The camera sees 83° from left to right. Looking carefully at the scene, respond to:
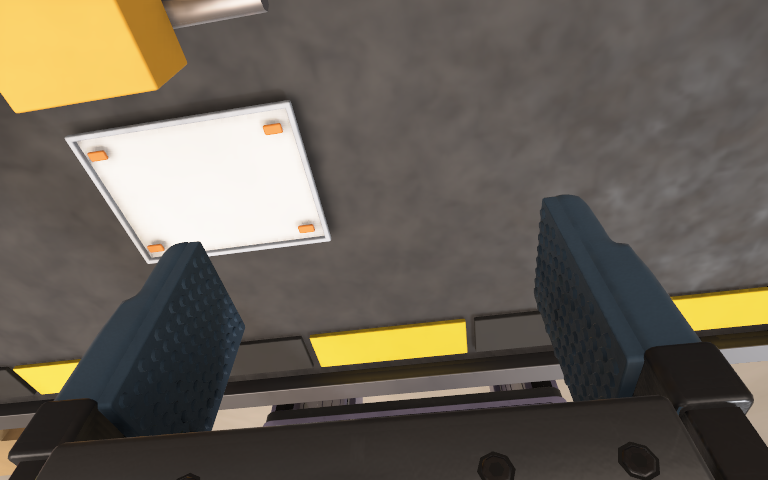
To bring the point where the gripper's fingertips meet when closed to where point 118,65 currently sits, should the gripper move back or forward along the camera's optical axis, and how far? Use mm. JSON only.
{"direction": "forward", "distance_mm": 106}

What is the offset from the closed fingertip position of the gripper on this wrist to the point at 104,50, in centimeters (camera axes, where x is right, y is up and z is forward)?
(-14.7, 11.0, 10.1)

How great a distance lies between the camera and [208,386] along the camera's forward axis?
4.69 inches

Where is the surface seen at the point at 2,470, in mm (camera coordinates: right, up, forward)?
(-2080, -1257, 2369)

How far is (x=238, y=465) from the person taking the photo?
0.206 ft

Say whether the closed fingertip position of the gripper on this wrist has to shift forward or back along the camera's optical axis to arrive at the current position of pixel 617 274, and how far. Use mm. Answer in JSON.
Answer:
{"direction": "back", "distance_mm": 43}

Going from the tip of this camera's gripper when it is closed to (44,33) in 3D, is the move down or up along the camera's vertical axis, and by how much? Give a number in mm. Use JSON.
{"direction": "up", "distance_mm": 117}

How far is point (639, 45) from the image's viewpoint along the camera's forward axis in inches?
15.04

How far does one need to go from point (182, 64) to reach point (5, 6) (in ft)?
0.279

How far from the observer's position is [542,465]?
2.22 inches

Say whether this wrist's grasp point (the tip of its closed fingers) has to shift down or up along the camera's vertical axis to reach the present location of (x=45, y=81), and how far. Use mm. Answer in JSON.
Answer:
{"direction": "up", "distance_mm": 97}

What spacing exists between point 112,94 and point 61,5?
0.046m

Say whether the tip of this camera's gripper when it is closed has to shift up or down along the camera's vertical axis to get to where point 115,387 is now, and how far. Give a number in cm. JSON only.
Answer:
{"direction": "down", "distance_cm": 2.1}

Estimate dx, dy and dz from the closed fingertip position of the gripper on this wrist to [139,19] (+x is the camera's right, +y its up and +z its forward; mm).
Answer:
(-131, 129, 105)

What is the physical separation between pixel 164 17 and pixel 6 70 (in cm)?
8.9

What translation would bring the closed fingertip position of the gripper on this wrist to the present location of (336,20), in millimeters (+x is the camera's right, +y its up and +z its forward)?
(-38, 195, 238)

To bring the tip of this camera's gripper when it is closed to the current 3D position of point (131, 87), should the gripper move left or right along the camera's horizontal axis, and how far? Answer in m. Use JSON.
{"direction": "left", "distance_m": 0.140}

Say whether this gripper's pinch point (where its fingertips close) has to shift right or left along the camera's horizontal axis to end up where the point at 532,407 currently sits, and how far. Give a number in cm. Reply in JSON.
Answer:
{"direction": "right", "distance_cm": 2.4}

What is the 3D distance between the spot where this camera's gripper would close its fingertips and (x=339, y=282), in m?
0.436

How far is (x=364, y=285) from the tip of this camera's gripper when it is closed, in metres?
0.437
